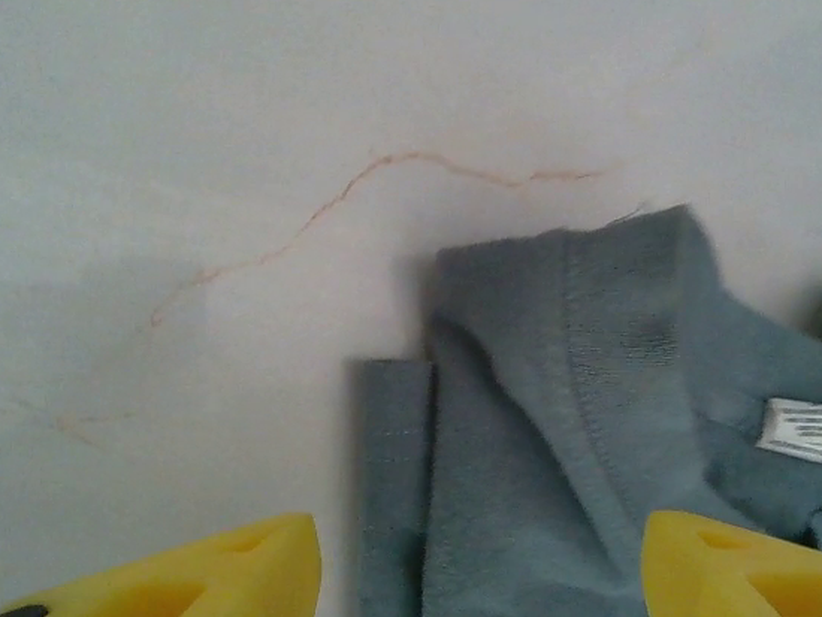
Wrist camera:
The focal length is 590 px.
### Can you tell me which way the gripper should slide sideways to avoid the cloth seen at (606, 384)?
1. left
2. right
1.

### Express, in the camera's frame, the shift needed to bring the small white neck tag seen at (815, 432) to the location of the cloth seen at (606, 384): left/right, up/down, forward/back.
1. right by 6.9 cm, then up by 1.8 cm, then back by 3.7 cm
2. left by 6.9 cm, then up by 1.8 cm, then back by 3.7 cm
2.

